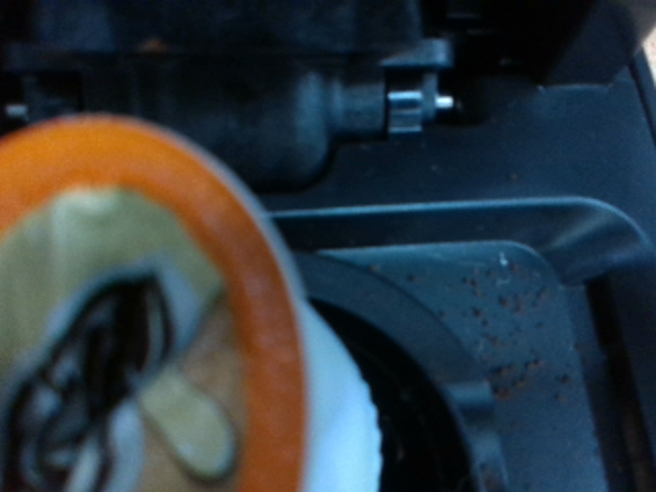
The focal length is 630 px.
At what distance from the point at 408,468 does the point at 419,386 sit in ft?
0.034

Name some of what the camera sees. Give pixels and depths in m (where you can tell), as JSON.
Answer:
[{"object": "pod chamber", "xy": [441, 390], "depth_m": 0.075}, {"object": "coffee pod", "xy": [154, 329]}]

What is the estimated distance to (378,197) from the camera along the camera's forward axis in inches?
3.16

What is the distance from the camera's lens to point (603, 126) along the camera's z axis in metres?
0.087

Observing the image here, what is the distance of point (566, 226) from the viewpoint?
8.5cm

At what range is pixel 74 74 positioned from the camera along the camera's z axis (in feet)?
0.254

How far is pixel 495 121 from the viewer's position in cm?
8.6

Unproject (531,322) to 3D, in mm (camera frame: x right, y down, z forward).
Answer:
(26, 11, 86)

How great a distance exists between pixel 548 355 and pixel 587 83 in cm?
3.8

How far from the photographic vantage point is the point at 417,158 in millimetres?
83

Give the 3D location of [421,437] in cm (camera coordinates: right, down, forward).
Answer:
(1.0, 2.3, 7.7)

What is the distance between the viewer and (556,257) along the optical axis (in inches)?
3.46

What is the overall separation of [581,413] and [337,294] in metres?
0.036

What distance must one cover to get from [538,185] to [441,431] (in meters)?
0.034

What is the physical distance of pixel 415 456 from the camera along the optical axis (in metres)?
0.077
